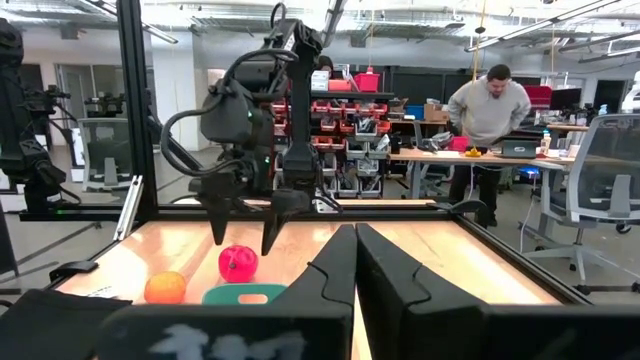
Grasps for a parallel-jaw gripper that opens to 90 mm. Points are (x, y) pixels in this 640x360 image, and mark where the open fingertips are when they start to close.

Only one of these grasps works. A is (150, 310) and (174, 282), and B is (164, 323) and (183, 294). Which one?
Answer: A

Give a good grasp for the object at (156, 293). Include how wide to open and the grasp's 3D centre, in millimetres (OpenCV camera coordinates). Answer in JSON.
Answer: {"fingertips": [[136, 297], [194, 295]], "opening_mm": 76, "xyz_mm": [-210, 156, 432]}

